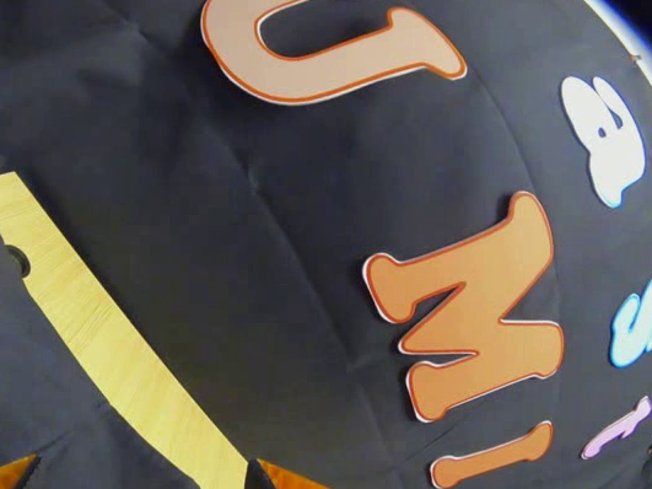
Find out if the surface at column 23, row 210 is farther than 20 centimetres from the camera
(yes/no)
Yes.
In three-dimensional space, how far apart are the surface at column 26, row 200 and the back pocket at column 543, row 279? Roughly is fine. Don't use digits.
Can't see any back pocket.
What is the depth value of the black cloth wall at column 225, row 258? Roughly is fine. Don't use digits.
Sixty centimetres.
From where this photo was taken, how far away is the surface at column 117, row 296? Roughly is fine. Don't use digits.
Sixty-three centimetres.
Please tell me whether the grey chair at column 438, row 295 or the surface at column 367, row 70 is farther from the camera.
Grey chair not found.
